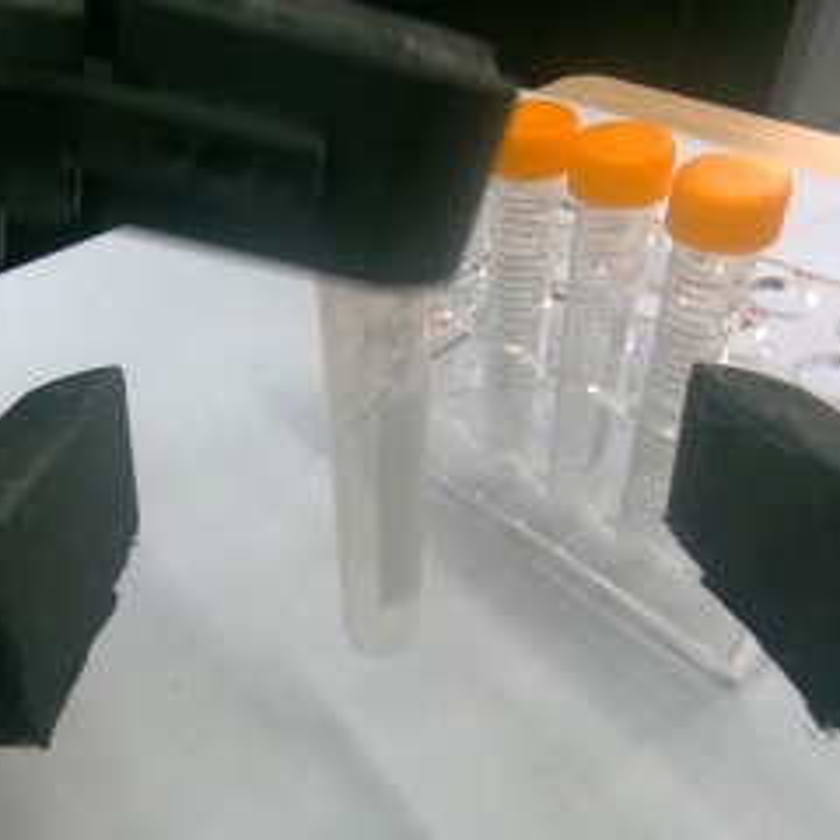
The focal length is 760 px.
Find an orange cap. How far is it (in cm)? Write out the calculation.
Position in the image: (733, 187)
Opposite edges: (674, 194), (784, 213)
Apparent size = sqrt((784 - 674)**2 + (213 - 194)**2) = 112 px
Real size ~ 2.0 cm
Distance = focal length * real size / apparent size = 760 * 2.0 / 112 = 13.6 cm
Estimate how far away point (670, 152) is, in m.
0.153
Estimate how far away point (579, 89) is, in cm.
55.1
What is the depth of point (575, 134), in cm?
16.4
